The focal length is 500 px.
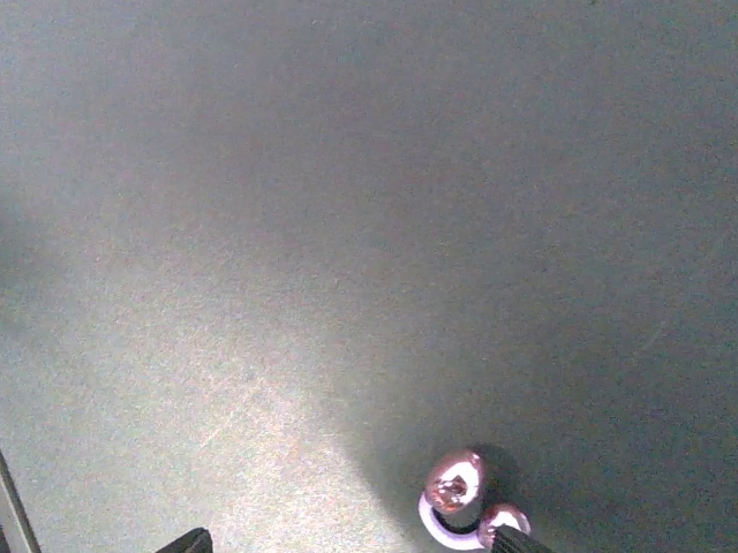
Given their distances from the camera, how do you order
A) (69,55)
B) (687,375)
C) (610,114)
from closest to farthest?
(687,375), (610,114), (69,55)

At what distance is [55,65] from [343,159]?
0.552ft

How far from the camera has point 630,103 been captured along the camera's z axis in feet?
0.516

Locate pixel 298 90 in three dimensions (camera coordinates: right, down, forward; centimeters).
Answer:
(-2.8, -7.2, 19.3)

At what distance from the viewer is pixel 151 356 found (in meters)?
0.184

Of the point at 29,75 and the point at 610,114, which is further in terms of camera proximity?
the point at 29,75

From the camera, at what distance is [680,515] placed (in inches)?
5.13

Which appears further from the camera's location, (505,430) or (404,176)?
(404,176)

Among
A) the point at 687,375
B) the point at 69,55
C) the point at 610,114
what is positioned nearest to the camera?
the point at 687,375

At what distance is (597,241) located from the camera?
0.495ft

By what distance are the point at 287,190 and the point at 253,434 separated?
8.8 centimetres

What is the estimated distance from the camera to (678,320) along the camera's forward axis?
140 millimetres

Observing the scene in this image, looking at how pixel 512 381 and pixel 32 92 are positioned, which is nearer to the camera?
pixel 512 381

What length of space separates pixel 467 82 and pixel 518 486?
130mm

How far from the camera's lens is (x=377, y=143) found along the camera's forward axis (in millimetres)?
178

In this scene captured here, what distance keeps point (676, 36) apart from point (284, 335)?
15.6 cm

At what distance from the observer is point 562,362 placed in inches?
5.74

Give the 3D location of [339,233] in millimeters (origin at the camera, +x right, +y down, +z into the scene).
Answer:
(-10, -15, 174)

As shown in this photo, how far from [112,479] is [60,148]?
151 millimetres

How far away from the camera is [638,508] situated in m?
0.133

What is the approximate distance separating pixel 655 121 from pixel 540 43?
45mm

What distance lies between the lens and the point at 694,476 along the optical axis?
0.131 m

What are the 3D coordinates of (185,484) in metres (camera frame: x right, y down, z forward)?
(-0.064, 0.072, 0.168)
